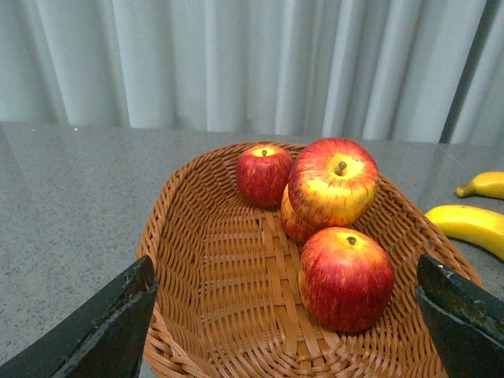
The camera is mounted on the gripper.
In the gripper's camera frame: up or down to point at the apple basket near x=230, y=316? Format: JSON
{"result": "down"}
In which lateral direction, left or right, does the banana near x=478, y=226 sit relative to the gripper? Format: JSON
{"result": "right"}
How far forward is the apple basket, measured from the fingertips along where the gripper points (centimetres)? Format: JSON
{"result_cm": 8.6}
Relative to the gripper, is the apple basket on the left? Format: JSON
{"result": true}
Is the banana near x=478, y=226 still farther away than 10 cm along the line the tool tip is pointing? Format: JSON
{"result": true}
